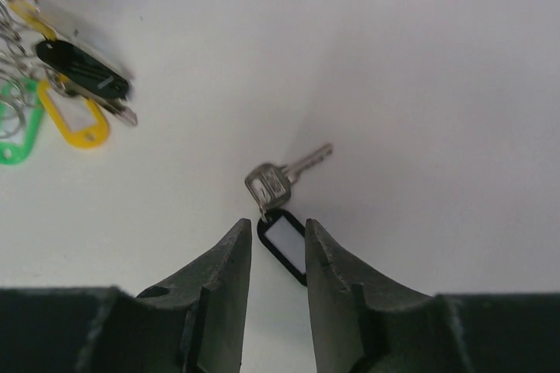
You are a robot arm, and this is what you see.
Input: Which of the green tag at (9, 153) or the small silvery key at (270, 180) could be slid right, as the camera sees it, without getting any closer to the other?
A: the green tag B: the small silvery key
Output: B
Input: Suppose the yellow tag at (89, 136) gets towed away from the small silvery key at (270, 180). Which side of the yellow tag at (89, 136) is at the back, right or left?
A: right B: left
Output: A
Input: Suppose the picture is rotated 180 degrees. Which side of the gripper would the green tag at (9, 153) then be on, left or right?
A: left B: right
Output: B
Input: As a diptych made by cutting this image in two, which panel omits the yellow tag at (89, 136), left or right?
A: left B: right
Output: B
